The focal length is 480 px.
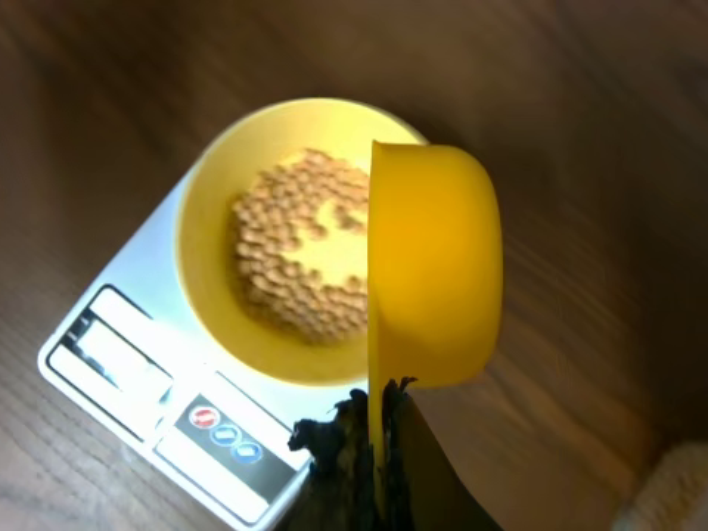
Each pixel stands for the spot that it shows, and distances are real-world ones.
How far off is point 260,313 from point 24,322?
0.145 m

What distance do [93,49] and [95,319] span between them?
15.7 cm

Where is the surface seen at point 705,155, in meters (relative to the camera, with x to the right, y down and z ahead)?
(0.227, -0.071, 0.301)

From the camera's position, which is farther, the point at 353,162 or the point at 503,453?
the point at 503,453

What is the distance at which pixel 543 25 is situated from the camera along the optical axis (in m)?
0.299

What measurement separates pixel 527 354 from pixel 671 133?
0.171 m

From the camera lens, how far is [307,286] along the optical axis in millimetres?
238

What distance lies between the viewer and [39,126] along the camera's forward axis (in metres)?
0.274

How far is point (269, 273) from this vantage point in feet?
0.760

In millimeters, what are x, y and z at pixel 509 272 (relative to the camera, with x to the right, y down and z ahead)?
(94, 4, 287)

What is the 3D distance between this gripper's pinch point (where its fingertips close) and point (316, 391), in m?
0.164

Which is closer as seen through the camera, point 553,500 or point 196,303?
point 196,303

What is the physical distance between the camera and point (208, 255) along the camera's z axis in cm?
21.1

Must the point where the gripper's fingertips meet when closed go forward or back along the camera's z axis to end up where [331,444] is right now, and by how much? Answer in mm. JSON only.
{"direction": "back", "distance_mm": 17}

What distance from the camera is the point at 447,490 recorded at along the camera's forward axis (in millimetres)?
62

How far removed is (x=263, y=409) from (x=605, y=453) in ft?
0.677

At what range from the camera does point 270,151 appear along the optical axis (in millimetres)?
223

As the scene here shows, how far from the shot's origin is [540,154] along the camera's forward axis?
0.962 feet

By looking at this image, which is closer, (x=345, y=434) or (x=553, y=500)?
(x=345, y=434)

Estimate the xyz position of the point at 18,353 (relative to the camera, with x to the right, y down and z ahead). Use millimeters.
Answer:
(-186, 49, 267)

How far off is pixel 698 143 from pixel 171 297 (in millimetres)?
335

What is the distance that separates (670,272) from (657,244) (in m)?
0.019

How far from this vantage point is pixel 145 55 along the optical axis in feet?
0.919

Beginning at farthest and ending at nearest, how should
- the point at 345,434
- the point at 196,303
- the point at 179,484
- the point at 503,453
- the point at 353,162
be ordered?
the point at 503,453, the point at 179,484, the point at 353,162, the point at 196,303, the point at 345,434

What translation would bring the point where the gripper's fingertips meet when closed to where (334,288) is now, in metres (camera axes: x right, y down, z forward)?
(-0.011, -0.023, 0.145)

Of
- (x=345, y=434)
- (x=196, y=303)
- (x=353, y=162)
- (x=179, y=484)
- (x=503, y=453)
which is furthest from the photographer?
(x=503, y=453)

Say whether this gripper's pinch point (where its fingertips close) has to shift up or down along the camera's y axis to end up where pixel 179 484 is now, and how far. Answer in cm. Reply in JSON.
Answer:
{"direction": "down", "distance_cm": 8.3}
